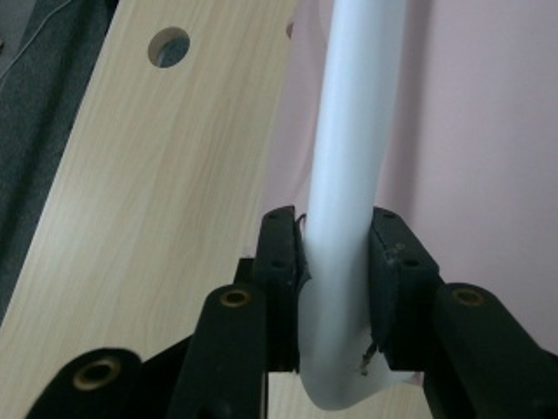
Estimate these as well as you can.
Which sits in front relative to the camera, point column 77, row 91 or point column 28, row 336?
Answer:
Point column 28, row 336, it seems.
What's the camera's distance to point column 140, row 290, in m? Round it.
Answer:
Point column 140, row 290 sits about 0.36 metres away.
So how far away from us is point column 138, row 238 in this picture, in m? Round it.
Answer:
Depth: 0.37 metres.
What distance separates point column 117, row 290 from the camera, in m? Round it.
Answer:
Point column 117, row 290 sits about 0.36 metres away.
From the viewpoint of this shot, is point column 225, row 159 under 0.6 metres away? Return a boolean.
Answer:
True
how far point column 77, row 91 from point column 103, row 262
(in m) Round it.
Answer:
~1.14 metres
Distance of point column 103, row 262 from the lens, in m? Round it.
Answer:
Its depth is about 0.37 metres.
